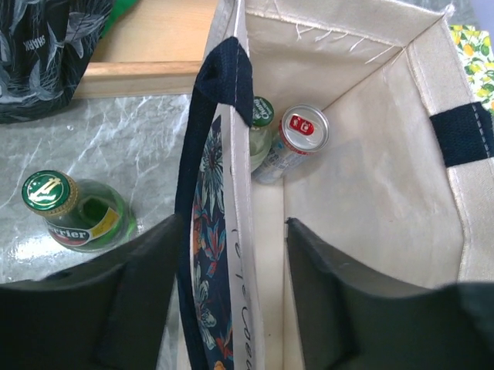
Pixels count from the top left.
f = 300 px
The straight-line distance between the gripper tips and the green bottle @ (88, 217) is 13 centimetres.
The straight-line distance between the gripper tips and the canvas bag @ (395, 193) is 16 centimetres.
